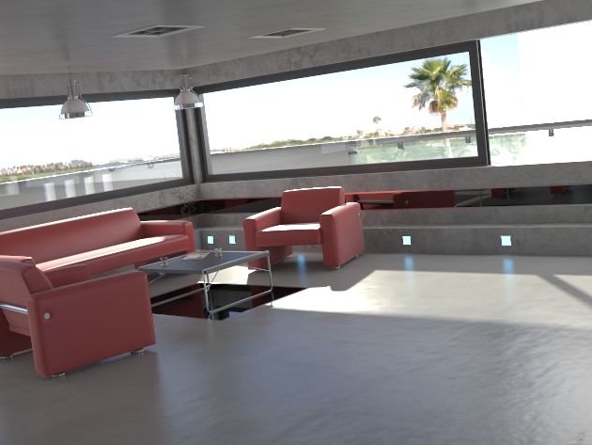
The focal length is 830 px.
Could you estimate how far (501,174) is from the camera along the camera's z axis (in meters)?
9.94

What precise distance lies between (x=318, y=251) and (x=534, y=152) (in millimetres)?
3543

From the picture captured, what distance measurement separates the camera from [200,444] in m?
4.75

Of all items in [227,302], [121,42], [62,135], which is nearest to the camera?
[121,42]

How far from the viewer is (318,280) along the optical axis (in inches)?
362

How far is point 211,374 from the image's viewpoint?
608 centimetres

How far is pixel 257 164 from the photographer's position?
12355 mm

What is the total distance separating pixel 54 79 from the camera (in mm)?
10766

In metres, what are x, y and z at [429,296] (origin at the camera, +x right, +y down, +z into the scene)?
(1.24, 0.69, 7.89)

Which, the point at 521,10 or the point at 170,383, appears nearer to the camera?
the point at 170,383

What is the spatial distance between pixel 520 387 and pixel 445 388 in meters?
0.44

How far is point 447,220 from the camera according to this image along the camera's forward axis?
1044cm

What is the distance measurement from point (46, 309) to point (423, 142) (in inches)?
231

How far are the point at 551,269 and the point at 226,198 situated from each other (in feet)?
17.9

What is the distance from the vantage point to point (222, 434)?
4.88 m

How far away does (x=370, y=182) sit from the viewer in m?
11.0

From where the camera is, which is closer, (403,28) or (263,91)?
(403,28)

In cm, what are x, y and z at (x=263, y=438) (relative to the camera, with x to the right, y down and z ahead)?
(-19, 123, 475)

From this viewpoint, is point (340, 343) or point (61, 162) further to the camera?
point (61, 162)

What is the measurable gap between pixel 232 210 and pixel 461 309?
5869mm

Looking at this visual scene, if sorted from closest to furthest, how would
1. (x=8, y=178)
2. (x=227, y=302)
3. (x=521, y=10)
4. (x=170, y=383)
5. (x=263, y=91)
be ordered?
(x=170, y=383)
(x=227, y=302)
(x=521, y=10)
(x=8, y=178)
(x=263, y=91)

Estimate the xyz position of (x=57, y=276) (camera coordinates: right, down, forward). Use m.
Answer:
(-2.15, 0.48, 7.39)

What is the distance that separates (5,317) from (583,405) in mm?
4685
